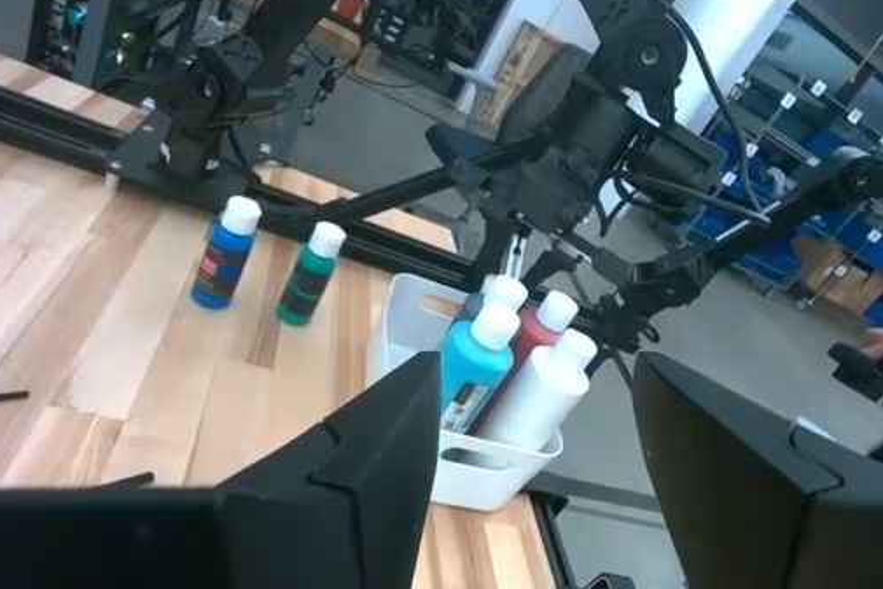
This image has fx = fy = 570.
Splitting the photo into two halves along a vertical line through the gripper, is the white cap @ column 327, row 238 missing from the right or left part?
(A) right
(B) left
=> A
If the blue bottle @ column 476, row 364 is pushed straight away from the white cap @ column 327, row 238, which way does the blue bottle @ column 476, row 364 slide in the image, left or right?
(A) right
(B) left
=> A
